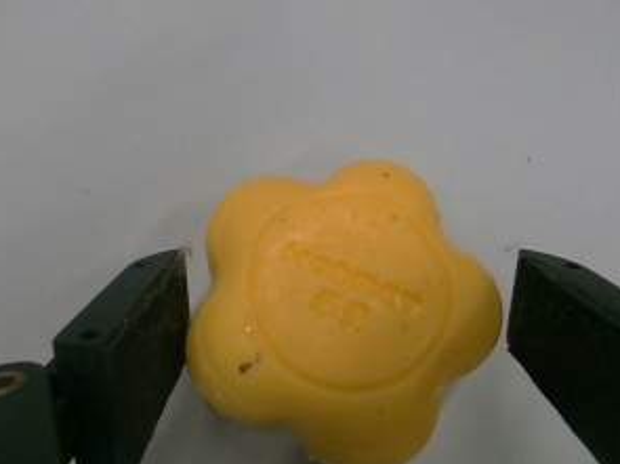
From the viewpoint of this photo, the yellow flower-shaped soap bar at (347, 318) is 0.073 m away.
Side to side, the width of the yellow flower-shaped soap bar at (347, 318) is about 0.051 m.
